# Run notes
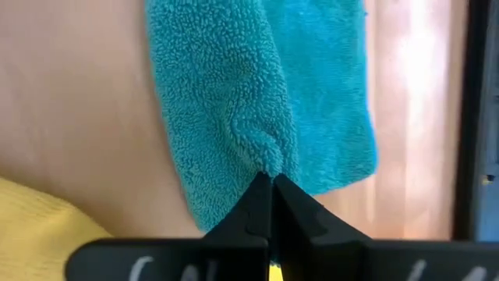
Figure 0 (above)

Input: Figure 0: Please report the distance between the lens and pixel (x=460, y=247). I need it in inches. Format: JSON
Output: {"answer_in": 1.4}
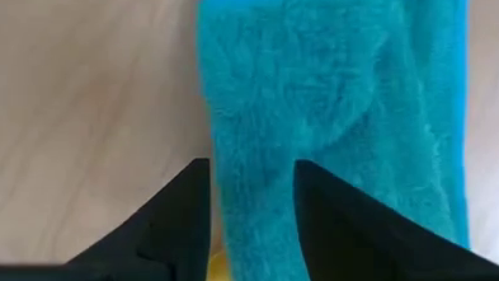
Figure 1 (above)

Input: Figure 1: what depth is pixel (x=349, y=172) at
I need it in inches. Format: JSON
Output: {"answer_in": 5.4}
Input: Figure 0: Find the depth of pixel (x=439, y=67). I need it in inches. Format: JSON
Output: {"answer_in": 10.7}
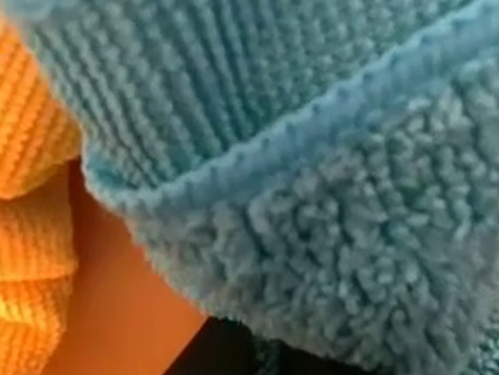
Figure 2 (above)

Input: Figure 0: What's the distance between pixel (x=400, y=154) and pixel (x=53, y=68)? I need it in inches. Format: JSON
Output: {"answer_in": 11.4}
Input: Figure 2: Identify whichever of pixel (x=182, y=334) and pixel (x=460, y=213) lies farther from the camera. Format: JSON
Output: {"answer": "pixel (x=182, y=334)"}
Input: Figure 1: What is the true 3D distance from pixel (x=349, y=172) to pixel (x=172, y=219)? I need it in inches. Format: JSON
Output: {"answer_in": 3.2}
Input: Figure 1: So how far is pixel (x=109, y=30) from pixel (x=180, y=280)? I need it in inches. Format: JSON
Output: {"answer_in": 3.2}
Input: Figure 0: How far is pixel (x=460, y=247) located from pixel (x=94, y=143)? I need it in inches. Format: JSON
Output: {"answer_in": 5.6}
